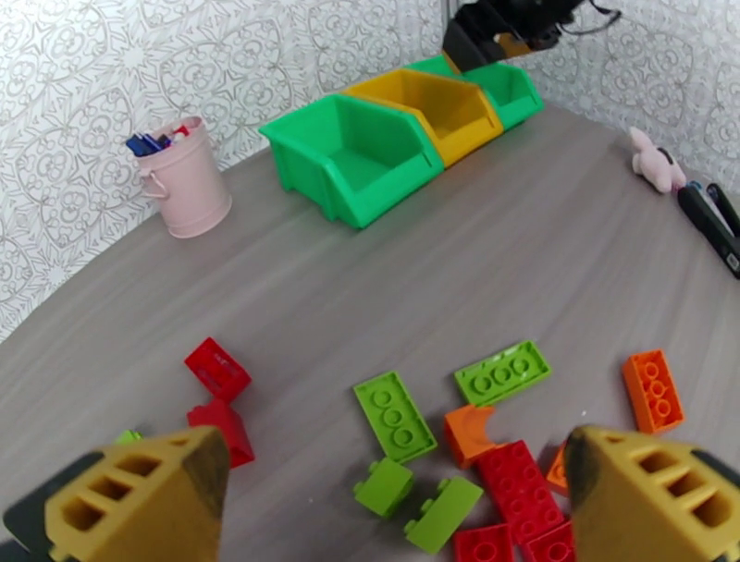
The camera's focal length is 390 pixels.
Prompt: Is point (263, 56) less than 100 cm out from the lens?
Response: yes

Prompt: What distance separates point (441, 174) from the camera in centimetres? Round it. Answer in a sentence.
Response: The depth is 44 cm.

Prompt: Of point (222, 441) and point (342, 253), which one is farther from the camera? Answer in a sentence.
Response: That would be point (342, 253).

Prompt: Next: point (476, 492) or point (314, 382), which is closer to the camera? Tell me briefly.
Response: Point (476, 492).

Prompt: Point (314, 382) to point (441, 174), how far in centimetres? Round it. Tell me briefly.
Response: Roughly 28 cm.

